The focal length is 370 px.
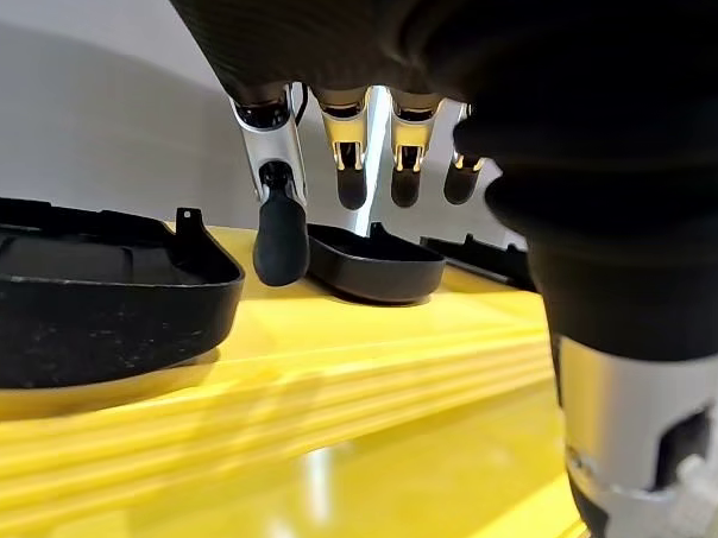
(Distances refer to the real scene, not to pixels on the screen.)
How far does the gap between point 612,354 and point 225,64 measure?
3.64 inches

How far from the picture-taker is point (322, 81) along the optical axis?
0.083 metres

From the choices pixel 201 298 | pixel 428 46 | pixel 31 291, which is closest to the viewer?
pixel 428 46

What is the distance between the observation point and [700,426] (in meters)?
0.056

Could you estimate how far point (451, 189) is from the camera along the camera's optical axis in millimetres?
193

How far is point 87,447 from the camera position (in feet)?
0.295

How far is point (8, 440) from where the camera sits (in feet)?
0.245

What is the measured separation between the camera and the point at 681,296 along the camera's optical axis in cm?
5.0

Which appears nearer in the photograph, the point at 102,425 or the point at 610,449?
the point at 610,449

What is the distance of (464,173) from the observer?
0.183 m

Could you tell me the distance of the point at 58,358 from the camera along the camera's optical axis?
9.3cm

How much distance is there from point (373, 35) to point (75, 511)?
10.7cm

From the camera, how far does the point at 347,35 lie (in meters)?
0.069

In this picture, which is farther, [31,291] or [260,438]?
[260,438]

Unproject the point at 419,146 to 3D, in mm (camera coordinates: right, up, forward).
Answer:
(28, 57, 175)

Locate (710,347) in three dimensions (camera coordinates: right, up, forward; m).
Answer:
(0.051, -0.011, 0.052)

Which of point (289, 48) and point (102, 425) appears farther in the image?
point (102, 425)

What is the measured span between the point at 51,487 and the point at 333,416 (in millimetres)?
89

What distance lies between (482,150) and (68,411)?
0.120m

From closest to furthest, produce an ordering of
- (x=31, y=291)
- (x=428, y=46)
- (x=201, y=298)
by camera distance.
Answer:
(x=428, y=46), (x=31, y=291), (x=201, y=298)

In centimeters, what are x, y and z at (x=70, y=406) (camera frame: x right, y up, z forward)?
(-7.5, -3.6, 9.7)

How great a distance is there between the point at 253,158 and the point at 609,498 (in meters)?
0.120
